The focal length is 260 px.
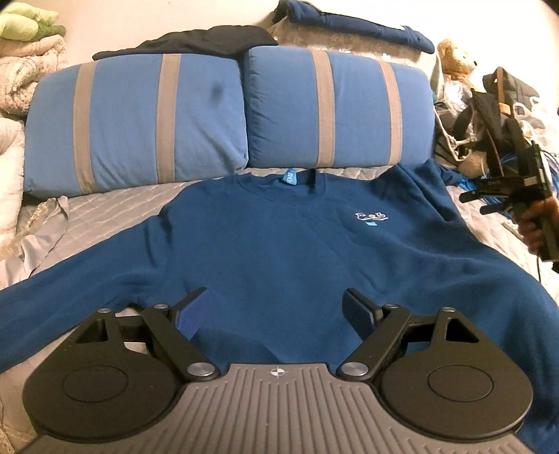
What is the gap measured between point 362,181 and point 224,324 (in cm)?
46.4

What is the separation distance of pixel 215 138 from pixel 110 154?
0.24 m

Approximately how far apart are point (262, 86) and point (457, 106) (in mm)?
639

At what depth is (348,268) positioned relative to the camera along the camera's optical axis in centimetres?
31.7

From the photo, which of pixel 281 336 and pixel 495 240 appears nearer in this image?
pixel 281 336

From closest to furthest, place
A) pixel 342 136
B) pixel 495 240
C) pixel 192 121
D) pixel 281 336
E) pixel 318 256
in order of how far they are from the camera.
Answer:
pixel 281 336 → pixel 318 256 → pixel 495 240 → pixel 192 121 → pixel 342 136

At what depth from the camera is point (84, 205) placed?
46.5cm

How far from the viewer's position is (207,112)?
518 mm

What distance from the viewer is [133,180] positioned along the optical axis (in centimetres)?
51.8

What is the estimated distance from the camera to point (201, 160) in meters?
0.55

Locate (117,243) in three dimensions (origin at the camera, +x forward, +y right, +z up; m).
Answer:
(0.360, -0.255, -0.016)

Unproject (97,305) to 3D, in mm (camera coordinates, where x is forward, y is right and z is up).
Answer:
(240, -208, -83)

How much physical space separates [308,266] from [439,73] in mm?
952

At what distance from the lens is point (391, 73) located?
1.933ft

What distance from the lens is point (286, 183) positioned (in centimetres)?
53.8

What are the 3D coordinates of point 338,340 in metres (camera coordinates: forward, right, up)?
(0.222, 0.058, -0.100)

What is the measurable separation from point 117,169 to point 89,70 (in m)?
0.27

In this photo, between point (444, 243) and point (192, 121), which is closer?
point (444, 243)

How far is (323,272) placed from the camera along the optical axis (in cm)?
30.4

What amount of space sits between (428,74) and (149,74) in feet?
3.09

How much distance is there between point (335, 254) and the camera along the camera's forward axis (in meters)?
0.34

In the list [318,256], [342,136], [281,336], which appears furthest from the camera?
[342,136]
